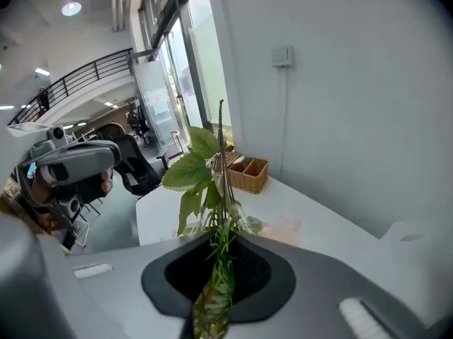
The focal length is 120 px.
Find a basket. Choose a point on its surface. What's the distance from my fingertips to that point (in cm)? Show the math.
Where the fingertips would meet: at (217, 230), depth: about 10.7 cm
Basket: at (247, 175), depth: about 44.6 cm
Ahead = object depth - fingertip depth = 44.6 - 10.7 = 33.9 cm
Right of the fingertips: about 9.0 cm
Down from the fingertips: about -4.3 cm
Total distance = sqrt(ahead^2 + right^2 + down^2) = sqrt(33.9^2 + 9.0^2 + (-4.3)^2) = 35.3 cm
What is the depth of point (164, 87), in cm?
227.9
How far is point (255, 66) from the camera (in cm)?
46.2
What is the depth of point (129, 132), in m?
4.053
